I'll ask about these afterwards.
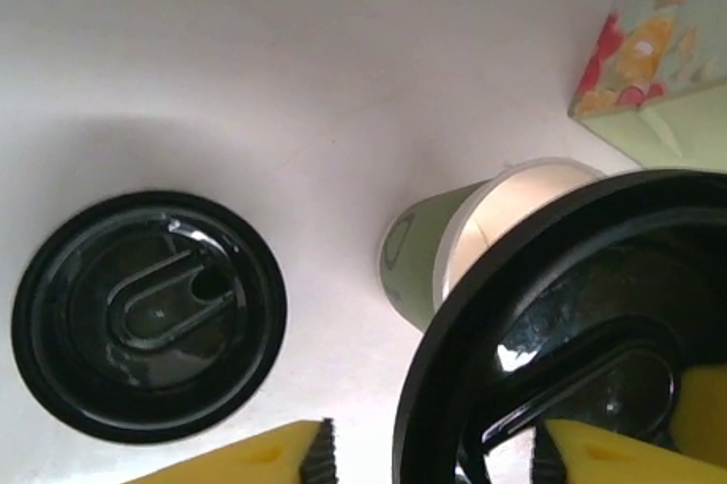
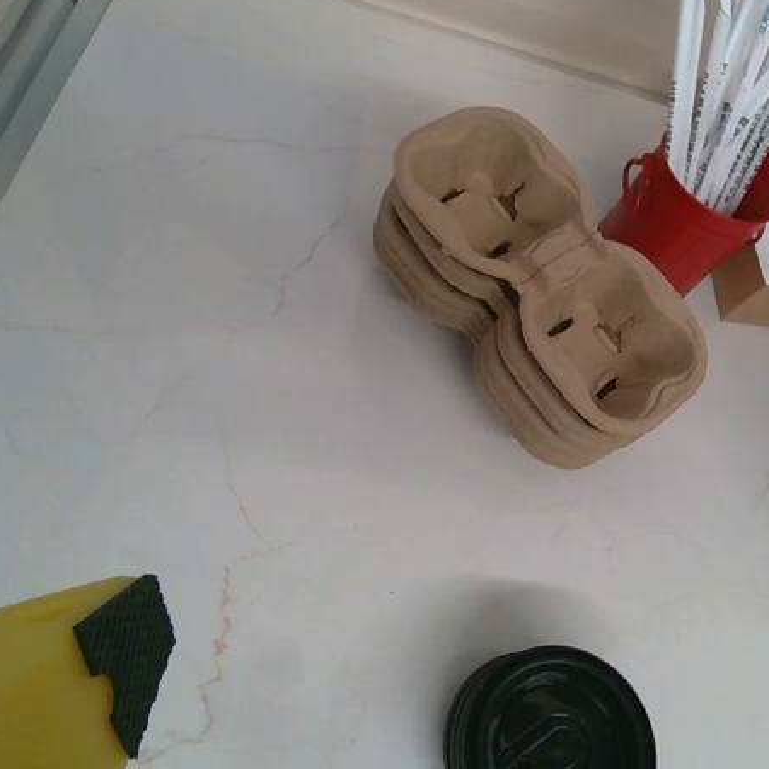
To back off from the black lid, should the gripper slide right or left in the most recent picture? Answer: left
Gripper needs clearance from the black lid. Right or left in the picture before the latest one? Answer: right
